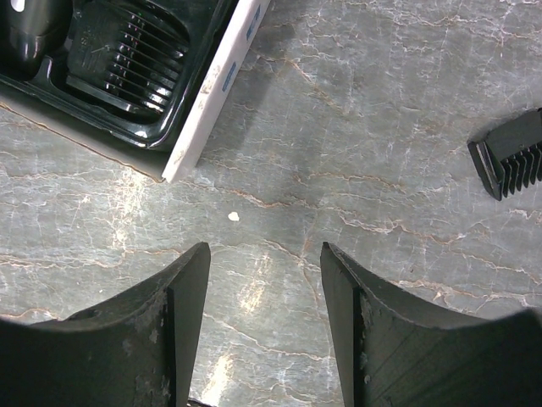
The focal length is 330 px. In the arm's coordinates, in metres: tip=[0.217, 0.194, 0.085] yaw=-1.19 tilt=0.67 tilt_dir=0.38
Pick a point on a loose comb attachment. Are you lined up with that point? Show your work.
Loose comb attachment: at (510, 162)
Where the gripper would land if lowered straight down: (266, 214)
Gap right in the image ≈ 0.155 m
Gap up in the image ≈ 0.034 m
Image right, in the arm's axes = (cos(yaw), sin(yaw)) = (cos(-1.19), sin(-1.19)) = (0.372, -0.928)
Image up, in the arm's axes = (-sin(yaw), cos(yaw)) = (0.928, 0.372)
Move = gap right * image right + gap up * image up = 0.155 * (0.372, -0.928) + 0.034 * (0.928, 0.372) = (0.089, -0.131) m
New position = tip + move = (0.217, 0.194) + (0.089, -0.131) = (0.306, 0.063) m
Distance to move = sqrt(0.089^2 + (-0.131)^2) = 0.158 m
Lined up (within 0.02 m)? 0.158 >= 0.02, so no
